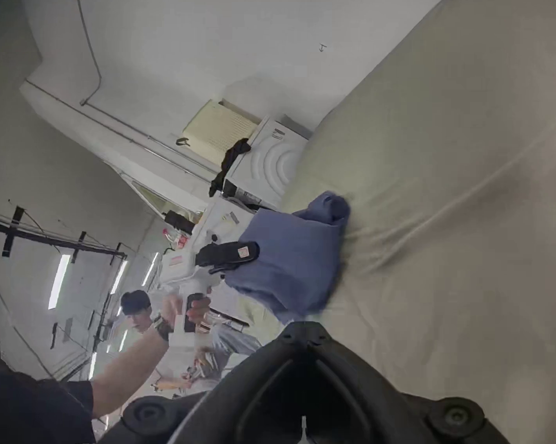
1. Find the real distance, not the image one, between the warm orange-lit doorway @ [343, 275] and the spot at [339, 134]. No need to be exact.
I can't spot any warm orange-lit doorway.
